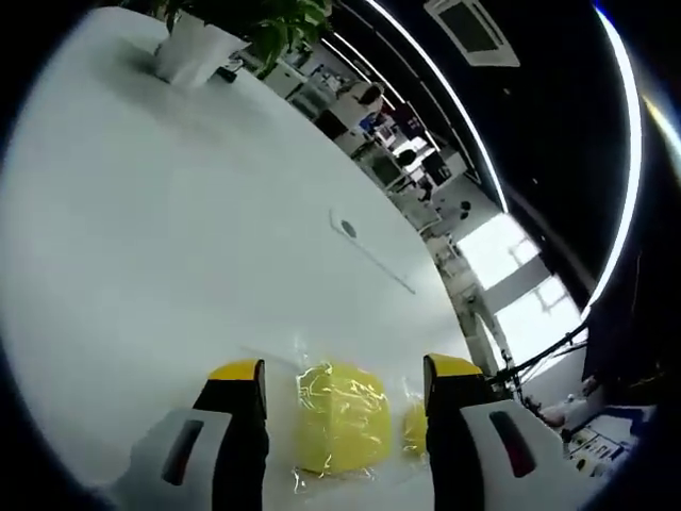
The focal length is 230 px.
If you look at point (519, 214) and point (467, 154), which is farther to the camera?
point (467, 154)

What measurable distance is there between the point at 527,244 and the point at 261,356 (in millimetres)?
5854

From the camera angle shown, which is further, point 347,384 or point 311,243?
point 311,243

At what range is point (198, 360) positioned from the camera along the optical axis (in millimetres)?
113

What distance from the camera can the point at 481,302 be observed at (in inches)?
165.56

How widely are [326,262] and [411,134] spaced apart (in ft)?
11.313

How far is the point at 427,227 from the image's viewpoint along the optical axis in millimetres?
3148

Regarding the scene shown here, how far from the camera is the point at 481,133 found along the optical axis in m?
3.402

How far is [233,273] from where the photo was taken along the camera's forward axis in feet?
0.587

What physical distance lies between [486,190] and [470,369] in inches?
265.71

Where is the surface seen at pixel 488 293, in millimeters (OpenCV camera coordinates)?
(3241, 847, 4258)

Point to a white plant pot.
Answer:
[192, 53]

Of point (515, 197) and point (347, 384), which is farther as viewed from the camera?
point (515, 197)

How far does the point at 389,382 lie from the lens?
0.847 ft

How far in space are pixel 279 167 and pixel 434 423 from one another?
1.288ft

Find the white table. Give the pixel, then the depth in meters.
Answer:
[160,234], 0.133 meters

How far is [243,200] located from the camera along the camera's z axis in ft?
0.786

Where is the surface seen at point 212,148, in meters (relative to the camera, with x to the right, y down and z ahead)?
(-0.176, -0.142, 0.237)

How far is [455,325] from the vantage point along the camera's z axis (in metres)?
0.758
